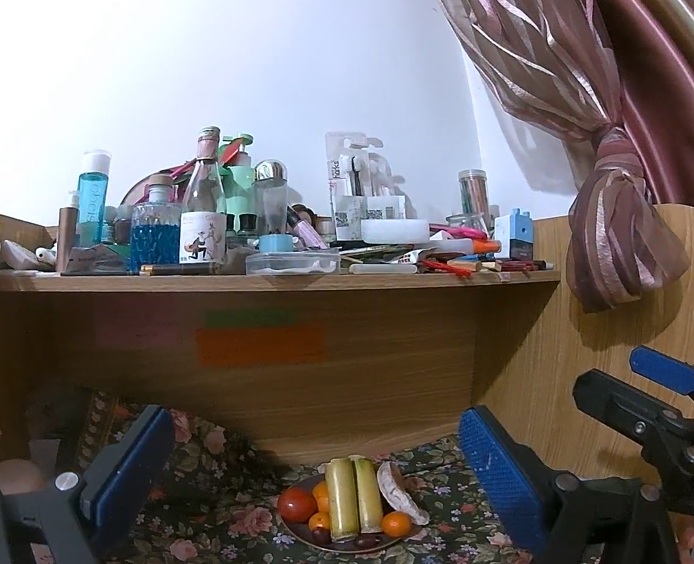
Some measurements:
From where the picture was taken, the brown plate at (346,548) is about 32.2 centimeters away.
The depth gap between the shelf at (262,280) and the farther red tomato at (296,504) is 5.1 centimeters.
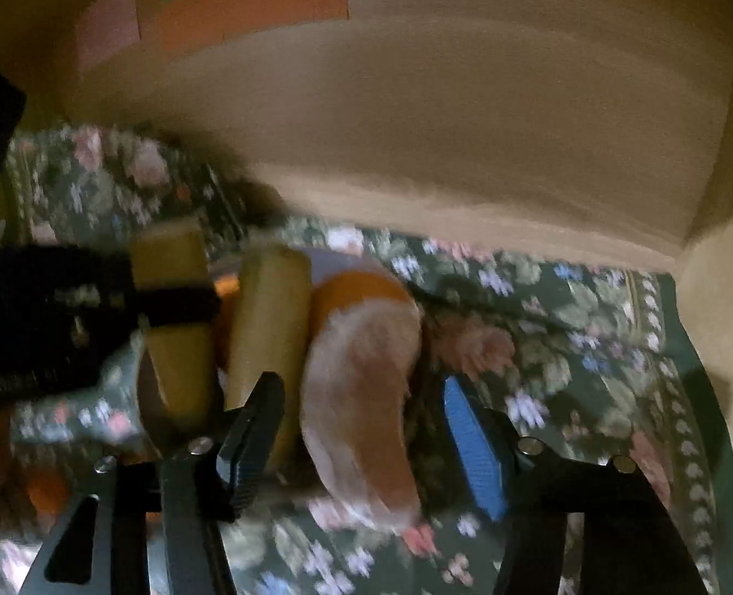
From where the picture was taken, point (496,150) is about 23.0 centimeters away.
The depth gap between point (439,31) and the farther point (452,166) is 7.3 centimeters.
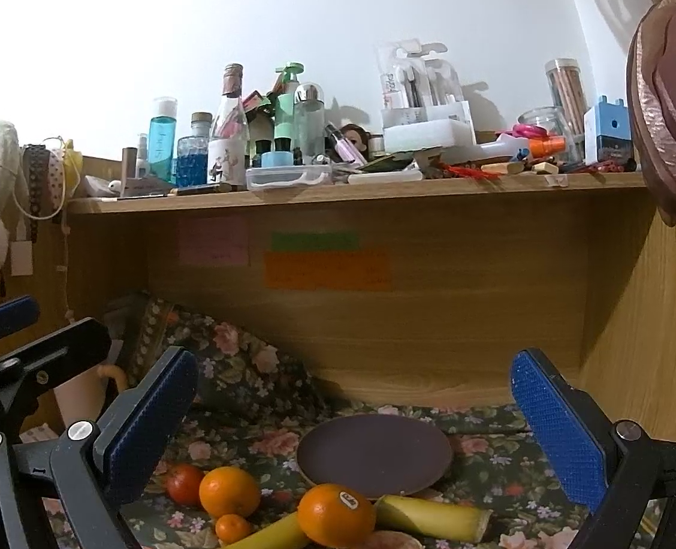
From where the picture was taken, the sticker at (349,500) is about 26.3 centimeters away.
